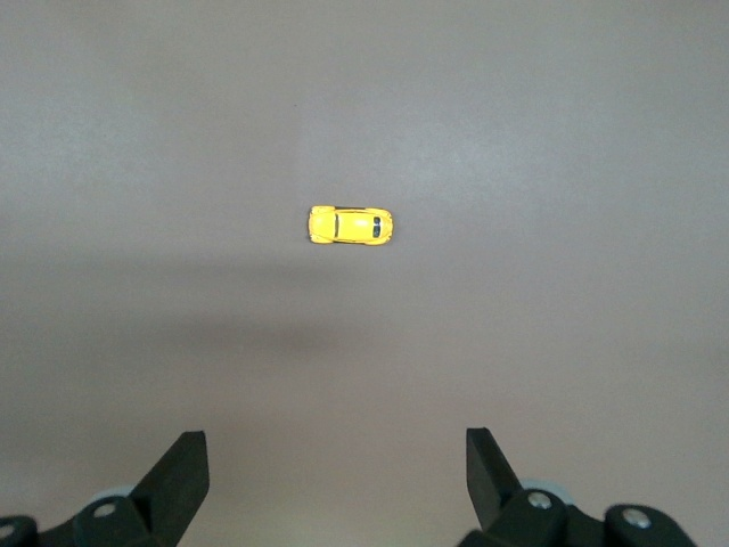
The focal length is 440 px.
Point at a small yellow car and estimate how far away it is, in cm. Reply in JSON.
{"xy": [350, 223], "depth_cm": 53.7}
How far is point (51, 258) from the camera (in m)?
0.583
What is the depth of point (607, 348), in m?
0.591
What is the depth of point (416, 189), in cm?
56.5
